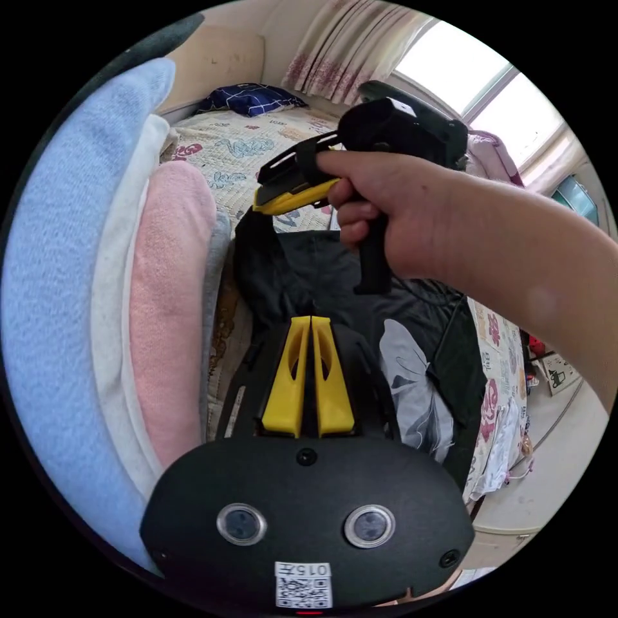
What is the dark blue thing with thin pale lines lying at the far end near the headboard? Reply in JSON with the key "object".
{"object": "pillow"}
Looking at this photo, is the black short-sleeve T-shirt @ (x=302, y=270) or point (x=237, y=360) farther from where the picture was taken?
The black short-sleeve T-shirt @ (x=302, y=270).
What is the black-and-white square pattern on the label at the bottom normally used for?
It is a QR code, normally scanned with a camera to read information such as an ID or a link.
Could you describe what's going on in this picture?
A wide fisheye view shows a bed with a patterned cover, where a black garment is spread out next to a row of soft blue, white and pink fabric items. A person's hand holds a black and yellow gripper device over the garment, and another gripper with yellow jaws is in the foreground. Behind the bed are a window and light curtains with a floral pattern.
